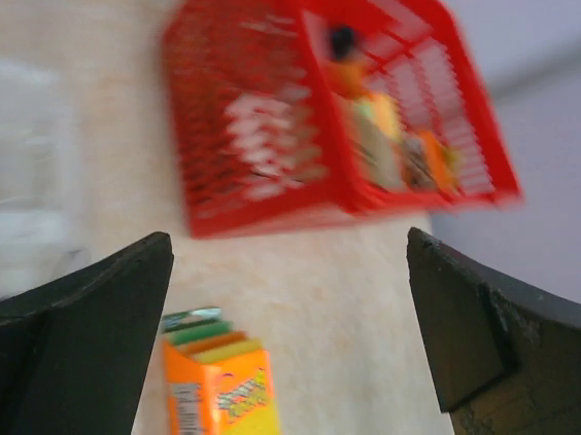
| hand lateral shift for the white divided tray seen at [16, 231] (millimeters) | left by 171 |
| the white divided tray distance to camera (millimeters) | 252 |
